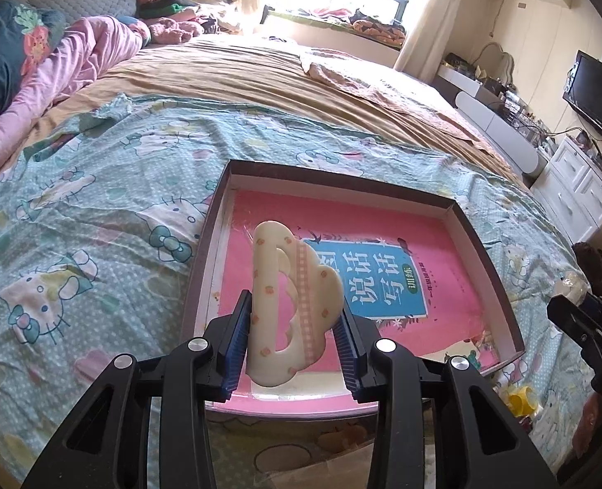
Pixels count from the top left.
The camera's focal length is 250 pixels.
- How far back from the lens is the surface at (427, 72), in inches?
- 78.0 inches
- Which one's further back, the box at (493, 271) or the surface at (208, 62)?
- the surface at (208, 62)
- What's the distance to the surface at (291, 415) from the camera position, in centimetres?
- 11.3 centimetres
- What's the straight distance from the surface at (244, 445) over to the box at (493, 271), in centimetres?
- 29.8 centimetres
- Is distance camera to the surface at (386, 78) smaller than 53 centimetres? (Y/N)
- N
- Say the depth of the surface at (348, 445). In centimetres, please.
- 12.3 centimetres
